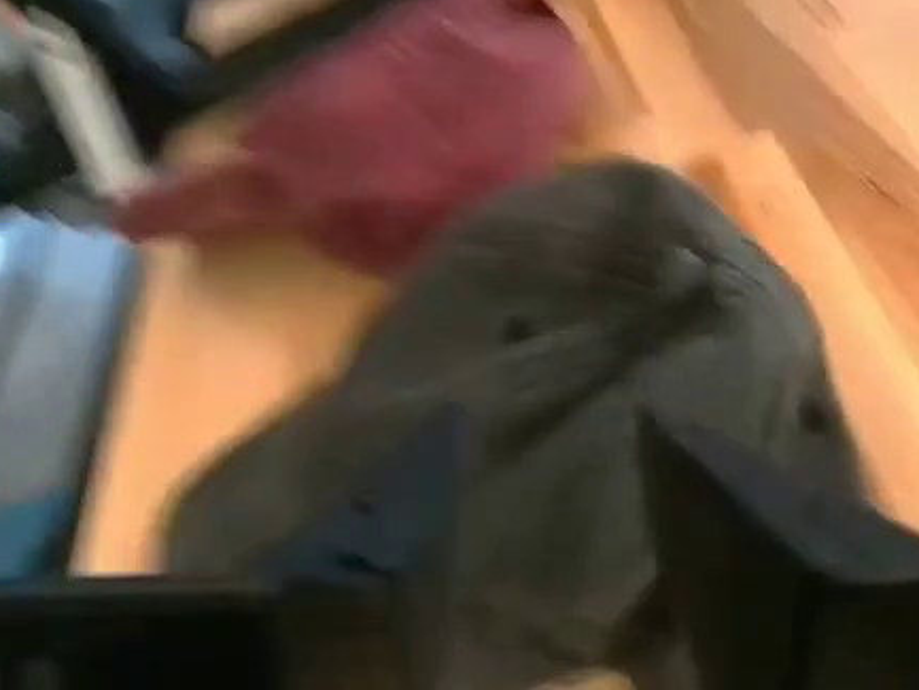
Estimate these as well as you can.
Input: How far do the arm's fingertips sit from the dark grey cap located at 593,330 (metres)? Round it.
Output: 0.10
